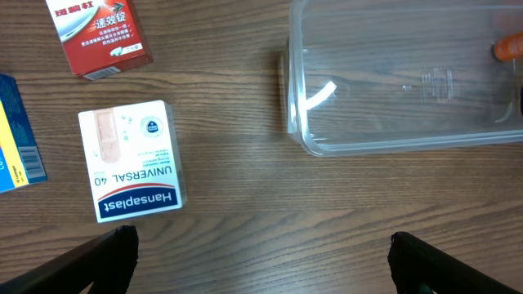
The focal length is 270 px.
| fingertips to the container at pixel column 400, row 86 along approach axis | 24.7 cm |
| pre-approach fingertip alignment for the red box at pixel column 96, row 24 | left: 15.9 cm; up: 6.8 cm |
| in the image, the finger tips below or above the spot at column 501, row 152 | below |
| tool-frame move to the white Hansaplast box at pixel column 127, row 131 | left: 12.8 cm; down: 2.5 cm; forward: 16.2 cm |
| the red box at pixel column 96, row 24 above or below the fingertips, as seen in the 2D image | above |
